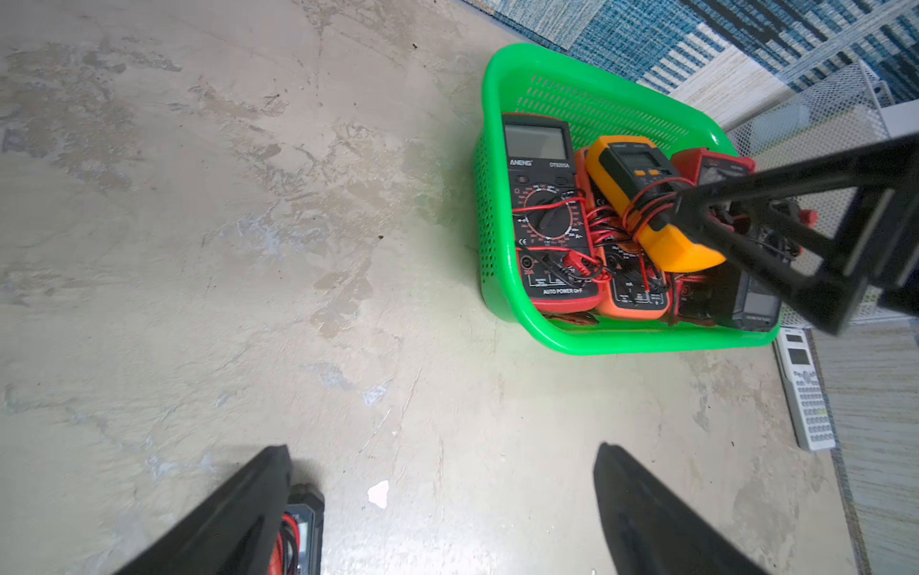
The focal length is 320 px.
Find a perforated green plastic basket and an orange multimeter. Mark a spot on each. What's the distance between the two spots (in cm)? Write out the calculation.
Perforated green plastic basket: pixel (534, 80), depth ≈ 31.3 cm
Orange multimeter: pixel (630, 168), depth ≈ 28.7 cm
Offset in the image plane ≈ 11.8 cm
Depth offset = 31.3 - 28.7 = 2.6 cm
Straight-line distance = √(offset in the image plane² + depth offset²) = √(11.8² + 2.6²) = 12.1 cm
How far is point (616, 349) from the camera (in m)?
0.253
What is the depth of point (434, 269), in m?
0.315
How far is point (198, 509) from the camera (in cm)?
6.7
